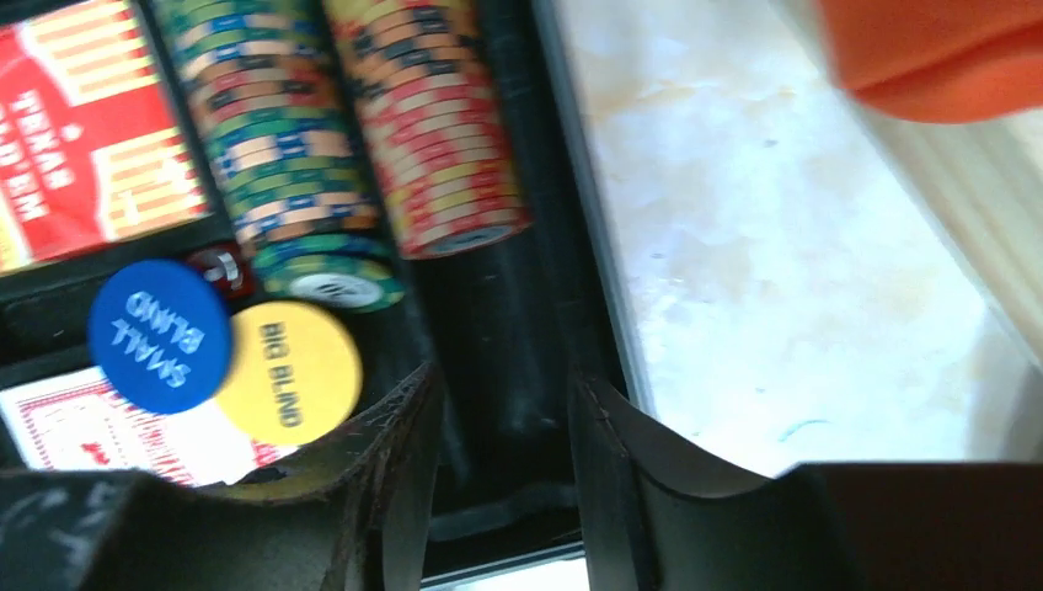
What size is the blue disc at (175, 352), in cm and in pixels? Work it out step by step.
True size ≈ 4.8 cm
Opposite edges: (116, 274), (209, 397)
Size in the image = √((209 - 116)² + (397 - 274)²) = 154 px
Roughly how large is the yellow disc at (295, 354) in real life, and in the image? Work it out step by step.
True size ≈ 4.8 cm
Opposite edges: (277, 445), (306, 304)
Size in the image = √((306 - 277)² + (445 - 304)²) = 144 px
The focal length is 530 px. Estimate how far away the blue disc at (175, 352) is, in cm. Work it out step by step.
Depth = focal length × true size / size in the image = 530 × 4.8 / 154 = 16.5 cm
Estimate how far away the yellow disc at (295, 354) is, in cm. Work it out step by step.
Depth = focal length × true size / size in the image = 530 × 4.8 / 144 = 17.7 cm
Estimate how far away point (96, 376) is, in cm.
17.2
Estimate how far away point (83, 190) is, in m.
0.158
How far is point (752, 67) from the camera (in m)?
0.179
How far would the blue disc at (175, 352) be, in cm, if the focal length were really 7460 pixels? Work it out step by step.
Depth = focal length × true size / size in the image = 7460 × 4.8 / 154 = 232.5 cm
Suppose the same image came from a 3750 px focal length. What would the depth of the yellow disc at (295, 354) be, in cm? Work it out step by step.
Depth = focal length × true size / size in the image = 3750 × 4.8 / 144 = 125.0 cm
